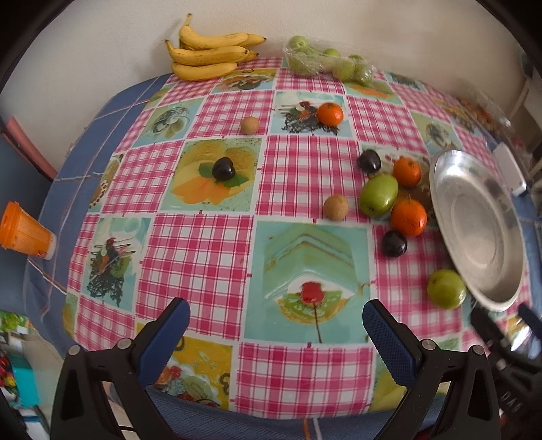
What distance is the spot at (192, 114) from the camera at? Around 290 millimetres.
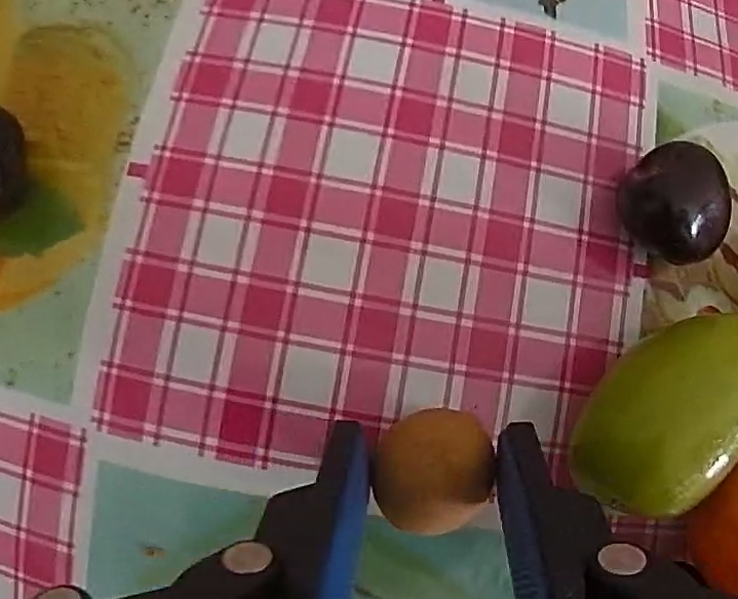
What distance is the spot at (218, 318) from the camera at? Around 140 millimetres.
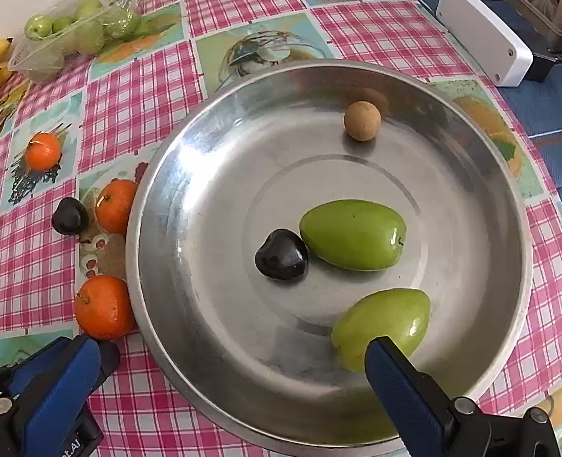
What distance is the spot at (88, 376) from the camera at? Around 81 millimetres.
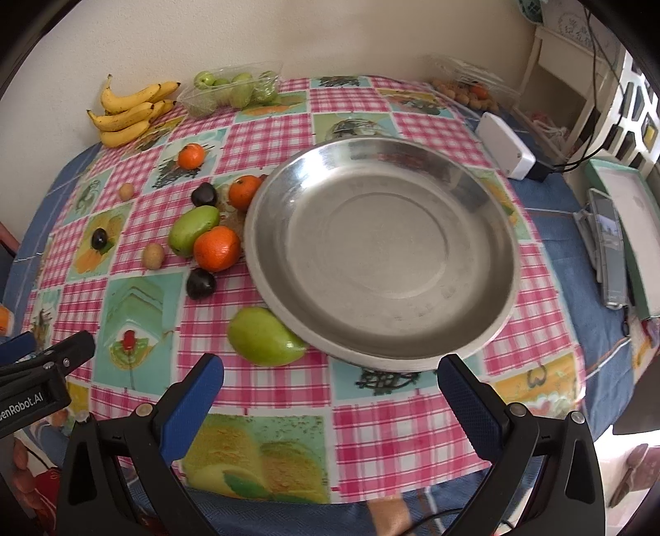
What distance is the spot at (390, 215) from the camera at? Around 229 millimetres.
